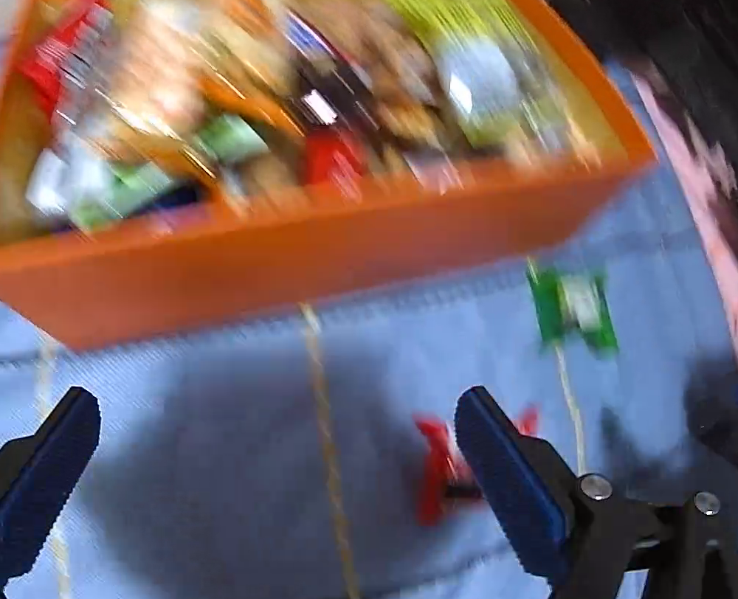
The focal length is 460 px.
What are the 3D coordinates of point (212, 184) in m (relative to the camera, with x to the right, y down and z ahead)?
(-0.069, -0.051, 0.189)

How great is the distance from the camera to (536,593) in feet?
0.753

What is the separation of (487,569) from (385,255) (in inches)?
7.64

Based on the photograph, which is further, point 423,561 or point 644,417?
point 644,417

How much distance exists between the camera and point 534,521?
76 mm

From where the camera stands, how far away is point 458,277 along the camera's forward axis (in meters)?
0.290

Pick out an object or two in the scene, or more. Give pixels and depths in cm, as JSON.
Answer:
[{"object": "blue cloth", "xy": [208, 490], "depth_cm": 21.6}, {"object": "orange bin", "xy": [282, 269], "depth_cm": 19.1}, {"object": "yellow-green packet", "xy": [474, 26], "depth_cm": 22.3}, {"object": "red packet", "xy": [444, 468], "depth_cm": 24.7}, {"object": "green packet", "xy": [573, 310], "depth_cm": 26.3}]

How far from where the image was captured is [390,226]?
0.593 feet

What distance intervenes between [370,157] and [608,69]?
38.3 centimetres

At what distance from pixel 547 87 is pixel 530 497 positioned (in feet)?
0.782

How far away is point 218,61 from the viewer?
0.573ft

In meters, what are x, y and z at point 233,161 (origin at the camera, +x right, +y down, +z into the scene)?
(-0.060, -0.062, 0.191)

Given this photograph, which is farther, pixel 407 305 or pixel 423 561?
pixel 407 305

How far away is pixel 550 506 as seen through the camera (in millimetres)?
72

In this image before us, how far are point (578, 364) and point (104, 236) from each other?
0.288 m

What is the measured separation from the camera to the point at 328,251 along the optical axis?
188 mm

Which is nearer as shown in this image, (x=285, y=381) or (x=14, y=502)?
(x=14, y=502)

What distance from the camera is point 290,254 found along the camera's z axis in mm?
180
